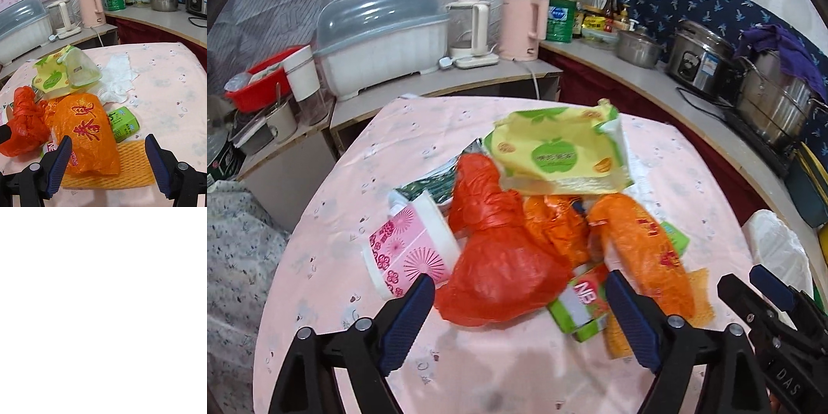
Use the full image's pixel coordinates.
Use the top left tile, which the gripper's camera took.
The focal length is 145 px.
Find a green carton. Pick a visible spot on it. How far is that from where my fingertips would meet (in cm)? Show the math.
Where the fingertips would meet: at (109, 142), depth ≈ 12.9 cm
Green carton: at (124, 123), depth ≈ 21.1 cm
Ahead = object depth - fingertip depth = 21.1 - 12.9 = 8.2 cm
Right of the fingertips ≈ 2.2 cm
Down from the fingertips ≈ -0.4 cm
Distance = sqrt(ahead^2 + right^2 + down^2) = sqrt(8.2^2 + 2.2^2 + (-0.4)^2) = 8.5 cm
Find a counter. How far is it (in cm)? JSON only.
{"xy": [189, 24], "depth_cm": 47.4}
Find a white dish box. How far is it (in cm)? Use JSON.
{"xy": [21, 26], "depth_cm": 56.9}
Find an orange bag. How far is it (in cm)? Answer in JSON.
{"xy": [89, 129], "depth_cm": 18.2}
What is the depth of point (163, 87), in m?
0.289
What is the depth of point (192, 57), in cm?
35.0
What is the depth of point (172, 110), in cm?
24.4
